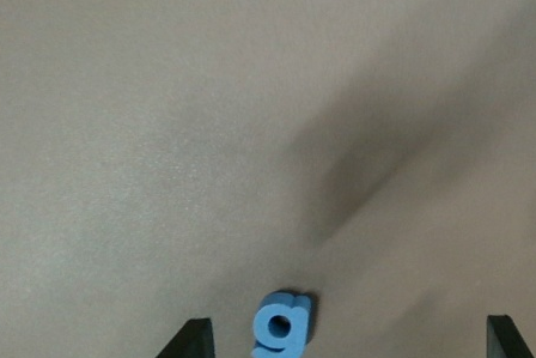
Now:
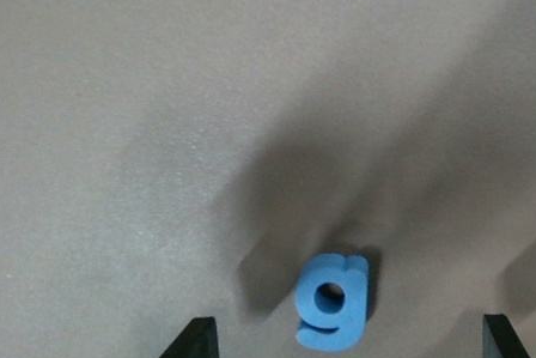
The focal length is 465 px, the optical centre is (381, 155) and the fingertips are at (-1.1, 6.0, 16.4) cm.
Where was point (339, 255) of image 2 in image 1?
[289, 294]
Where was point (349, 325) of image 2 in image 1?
[293, 347]
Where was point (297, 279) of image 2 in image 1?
[256, 309]
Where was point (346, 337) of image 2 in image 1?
[289, 355]
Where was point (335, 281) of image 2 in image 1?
[284, 315]
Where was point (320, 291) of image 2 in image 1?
[273, 320]
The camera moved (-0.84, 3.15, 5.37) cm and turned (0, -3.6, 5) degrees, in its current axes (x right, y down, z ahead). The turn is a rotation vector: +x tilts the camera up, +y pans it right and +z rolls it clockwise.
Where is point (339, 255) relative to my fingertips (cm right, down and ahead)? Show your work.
In image 1: (289, 294)
Lens distortion: small
With the camera's turn undone = (289, 294) rotated by (0, 3.6, -5) degrees = (331, 299)
Parallax in y = 299 - 255 = 44 px
Pixels from centre = 299 - 155 = 144 px
Depth = (focal length × move down - pixels from centre × move ahead) / parallax = (465 × 3.15 - 144 × 5.37) / 44 = (1464.75 - 773.28) / 44 = 691.47 / 44 = 15.7 cm
Right of the camera = (x - centre x) × depth / focal length = (339 - 381) × 15.7 / 465 = -1.4 cm
Down from the camera = (y - centre y) × depth / focal length = (255 - 155) × 15.7 / 465 = 3.4 cm
Offset = (right, down, depth) - fingertips = (-1.4, 3.4, 15.7) - (-1.1, 6.0, 16.4) = (-0.3, -2.6, -0.7) cm
Between the fingers? no
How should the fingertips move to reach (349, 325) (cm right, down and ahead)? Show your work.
In image 1: (293, 347)
Lens distortion: small
With the camera's turn undone = (293, 347) rotated by (0, 3.6, -5) degrees = (340, 351)
Parallax in y = 351 - 325 = 26 px
Pixels from centre = 351 - 155 = 196 px
Depth = (focal length × move down - pixels from centre × move ahead) / parallax = (465 × 3.15 - 196 × 5.37) / 26 = (1464.75 - 1052.52) / 26 = 412.23 / 26 = 15.9 cm
Right of the camera = (x - centre x) × depth / focal length = (349 - 381) × 15.9 / 465 = -1.1 cm
Down from the camera = (y - centre y) × depth / focal length = (325 - 155) × 15.9 / 465 = 5.8 cm
Offset = (right, down, depth) - fingertips = (-1.1, 5.8, 15.9) - (-1.1, 6.0, 16.4) = (0.0, -0.2, -0.5) cm
Between the fingers? yes
